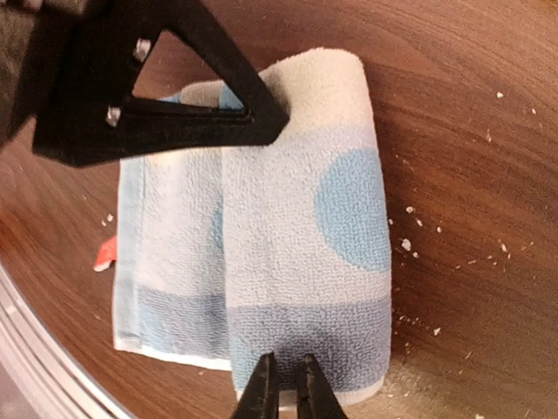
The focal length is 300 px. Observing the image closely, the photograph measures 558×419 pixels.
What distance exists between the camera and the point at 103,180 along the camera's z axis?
0.554 ft

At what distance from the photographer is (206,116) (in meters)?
0.10

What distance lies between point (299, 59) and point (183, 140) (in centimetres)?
5.7

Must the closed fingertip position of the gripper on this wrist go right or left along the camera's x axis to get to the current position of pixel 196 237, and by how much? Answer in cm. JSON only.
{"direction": "left", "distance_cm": 4.0}

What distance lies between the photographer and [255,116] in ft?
0.34

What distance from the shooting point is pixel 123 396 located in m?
0.16

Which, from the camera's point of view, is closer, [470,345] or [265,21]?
[470,345]

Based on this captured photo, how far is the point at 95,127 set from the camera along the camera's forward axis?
7.0 centimetres

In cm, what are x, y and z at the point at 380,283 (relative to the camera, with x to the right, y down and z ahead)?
(3.3, 2.6, 9.6)

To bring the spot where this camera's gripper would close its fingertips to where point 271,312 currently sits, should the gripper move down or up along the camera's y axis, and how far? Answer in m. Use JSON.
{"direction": "up", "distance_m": 0.017}

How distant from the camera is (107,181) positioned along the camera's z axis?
0.17 metres

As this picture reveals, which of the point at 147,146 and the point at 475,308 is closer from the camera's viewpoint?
the point at 147,146

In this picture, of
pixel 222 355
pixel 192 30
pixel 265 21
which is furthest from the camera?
pixel 265 21

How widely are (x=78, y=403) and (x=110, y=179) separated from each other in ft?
0.64

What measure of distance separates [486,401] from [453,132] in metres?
0.14

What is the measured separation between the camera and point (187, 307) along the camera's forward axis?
0.12 meters

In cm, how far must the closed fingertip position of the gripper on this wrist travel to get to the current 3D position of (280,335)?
1.1

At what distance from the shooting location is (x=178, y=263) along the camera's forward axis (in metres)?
0.13

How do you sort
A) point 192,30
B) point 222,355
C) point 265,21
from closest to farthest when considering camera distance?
point 192,30
point 222,355
point 265,21

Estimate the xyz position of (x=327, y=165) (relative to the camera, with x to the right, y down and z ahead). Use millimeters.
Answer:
(15, -15, 102)

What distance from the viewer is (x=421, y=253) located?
12.1cm

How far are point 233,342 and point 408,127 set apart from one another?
119 mm

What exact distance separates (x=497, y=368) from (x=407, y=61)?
0.531 ft

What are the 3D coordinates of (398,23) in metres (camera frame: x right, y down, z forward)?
(0.062, -0.098, 0.129)

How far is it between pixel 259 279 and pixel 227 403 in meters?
0.09

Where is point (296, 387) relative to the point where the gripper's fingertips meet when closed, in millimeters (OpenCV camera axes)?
(3, 8, -2)

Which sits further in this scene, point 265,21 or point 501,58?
point 265,21
